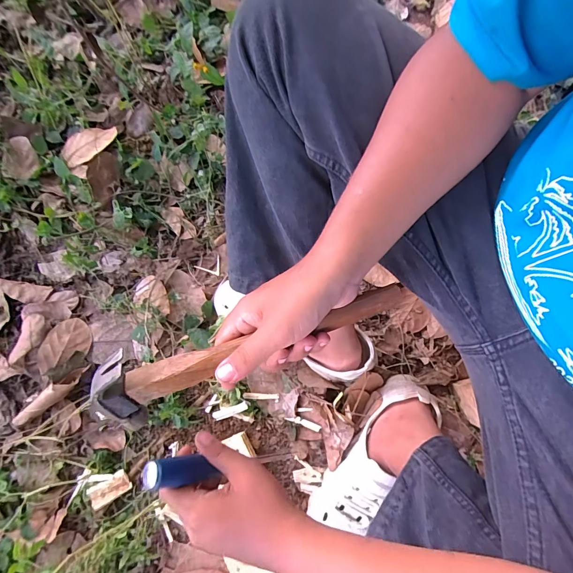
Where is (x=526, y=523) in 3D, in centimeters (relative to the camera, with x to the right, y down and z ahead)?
(18.7, 18.4, 27.7)

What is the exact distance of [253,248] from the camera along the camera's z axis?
1.434ft

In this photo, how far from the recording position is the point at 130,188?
643 millimetres

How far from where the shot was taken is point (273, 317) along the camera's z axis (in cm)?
27.9

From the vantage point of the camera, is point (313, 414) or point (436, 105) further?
point (313, 414)

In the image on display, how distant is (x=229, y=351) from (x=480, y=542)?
0.29 m

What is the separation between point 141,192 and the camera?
650 mm

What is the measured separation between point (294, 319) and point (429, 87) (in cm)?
20.9

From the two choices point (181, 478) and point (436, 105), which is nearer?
point (436, 105)

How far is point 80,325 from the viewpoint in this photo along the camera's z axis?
594 mm

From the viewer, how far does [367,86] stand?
0.31 metres

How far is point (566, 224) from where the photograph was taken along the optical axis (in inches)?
9.30

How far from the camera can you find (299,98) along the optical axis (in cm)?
31.4

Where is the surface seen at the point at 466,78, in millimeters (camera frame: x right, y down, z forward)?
(135, -155, 266)

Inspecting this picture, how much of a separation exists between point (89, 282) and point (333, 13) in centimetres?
54.4

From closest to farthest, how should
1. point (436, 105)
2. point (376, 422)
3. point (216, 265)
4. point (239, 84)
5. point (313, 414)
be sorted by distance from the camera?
point (436, 105) → point (239, 84) → point (376, 422) → point (313, 414) → point (216, 265)

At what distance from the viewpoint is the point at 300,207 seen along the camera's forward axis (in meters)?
0.38

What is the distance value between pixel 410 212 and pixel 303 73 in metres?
0.15

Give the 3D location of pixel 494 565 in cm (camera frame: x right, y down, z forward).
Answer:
(14.1, 18.9, 24.1)

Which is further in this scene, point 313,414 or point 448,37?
point 313,414

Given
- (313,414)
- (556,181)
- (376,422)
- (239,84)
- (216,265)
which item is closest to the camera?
(556,181)

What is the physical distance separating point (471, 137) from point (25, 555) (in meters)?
0.67

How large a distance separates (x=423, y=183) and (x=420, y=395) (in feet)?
1.10
